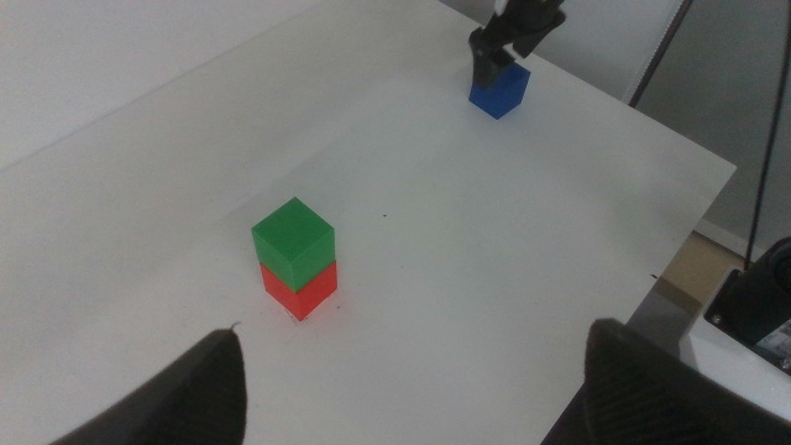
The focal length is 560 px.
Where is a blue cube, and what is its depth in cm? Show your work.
Pixel: (496, 99)
Edge pixels: (477, 105), (528, 79)
Span in pixels = sqrt((528 - 477)^2 + (105 - 79)^2) = 57 px
True span: about 7.1 cm
Distance from the camera = focal length * true span / span in pixels = 560 * 7.1 / 57 = 69.8 cm
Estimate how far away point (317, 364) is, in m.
0.512
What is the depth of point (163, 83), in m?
0.719
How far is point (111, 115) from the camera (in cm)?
68.5
